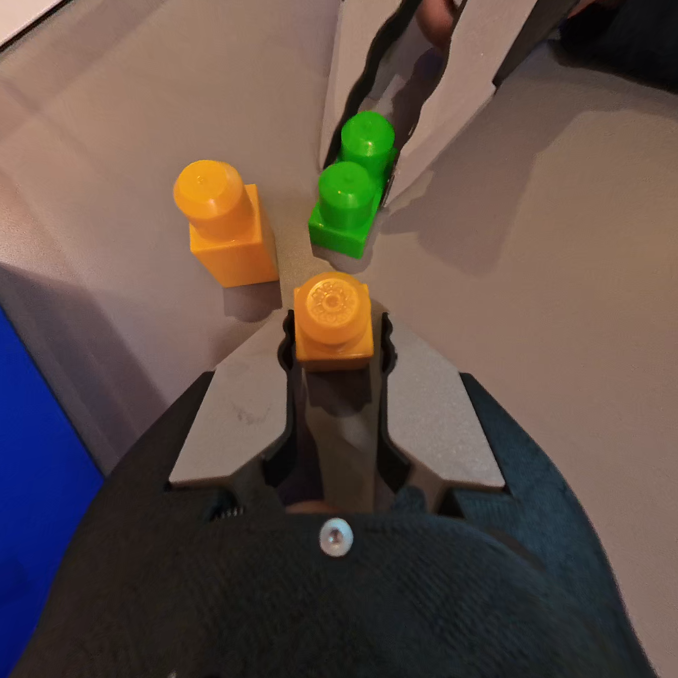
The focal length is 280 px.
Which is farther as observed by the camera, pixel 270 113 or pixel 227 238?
pixel 270 113

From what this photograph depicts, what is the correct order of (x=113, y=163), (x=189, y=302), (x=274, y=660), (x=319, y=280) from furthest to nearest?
(x=113, y=163), (x=189, y=302), (x=319, y=280), (x=274, y=660)

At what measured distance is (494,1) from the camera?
110 millimetres

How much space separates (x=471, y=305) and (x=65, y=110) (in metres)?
0.286

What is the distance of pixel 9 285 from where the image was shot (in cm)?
15.7

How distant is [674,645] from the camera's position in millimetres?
122

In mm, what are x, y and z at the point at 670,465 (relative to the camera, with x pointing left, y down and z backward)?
(-163, 62, -140)

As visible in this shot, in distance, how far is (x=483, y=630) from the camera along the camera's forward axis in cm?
4.0

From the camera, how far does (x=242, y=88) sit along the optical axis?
19.4 cm

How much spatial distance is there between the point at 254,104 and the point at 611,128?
23.8 centimetres

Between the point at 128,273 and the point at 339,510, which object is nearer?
the point at 339,510

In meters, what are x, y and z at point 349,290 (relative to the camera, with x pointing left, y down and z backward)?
(-0.003, -0.016, -0.097)

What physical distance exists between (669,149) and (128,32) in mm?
379

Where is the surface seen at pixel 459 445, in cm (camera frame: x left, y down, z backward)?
(-3.0, 2.6, -7.0)

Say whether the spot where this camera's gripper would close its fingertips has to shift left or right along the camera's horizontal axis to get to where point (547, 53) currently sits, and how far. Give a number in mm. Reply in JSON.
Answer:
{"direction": "right", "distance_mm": 150}

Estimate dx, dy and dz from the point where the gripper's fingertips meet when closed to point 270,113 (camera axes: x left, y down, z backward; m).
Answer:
(0.045, -0.135, -0.036)

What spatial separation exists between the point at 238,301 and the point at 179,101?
0.492 feet

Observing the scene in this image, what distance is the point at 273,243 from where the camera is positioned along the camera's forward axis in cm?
16.2

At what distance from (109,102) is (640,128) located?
35.3cm

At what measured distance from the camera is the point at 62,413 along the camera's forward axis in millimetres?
138

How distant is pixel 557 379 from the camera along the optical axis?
14.9 centimetres

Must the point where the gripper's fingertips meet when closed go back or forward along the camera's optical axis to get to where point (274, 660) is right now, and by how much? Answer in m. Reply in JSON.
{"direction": "back", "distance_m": 0.115}

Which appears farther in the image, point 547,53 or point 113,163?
point 547,53

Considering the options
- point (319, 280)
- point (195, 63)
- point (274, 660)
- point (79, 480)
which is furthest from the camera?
point (195, 63)

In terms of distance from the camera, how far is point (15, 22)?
0.199 meters

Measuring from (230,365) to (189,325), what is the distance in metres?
0.075

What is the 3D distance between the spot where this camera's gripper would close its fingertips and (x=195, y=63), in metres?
0.209
